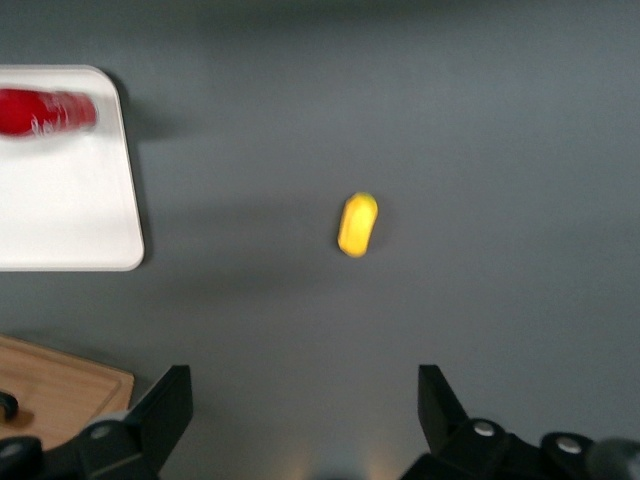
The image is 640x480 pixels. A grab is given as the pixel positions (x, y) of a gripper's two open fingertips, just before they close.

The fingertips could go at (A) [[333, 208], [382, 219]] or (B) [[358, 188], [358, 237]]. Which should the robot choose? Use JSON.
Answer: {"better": "A", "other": "finger_hits_object"}

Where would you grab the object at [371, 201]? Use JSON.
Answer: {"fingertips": [[334, 216], [376, 226]]}

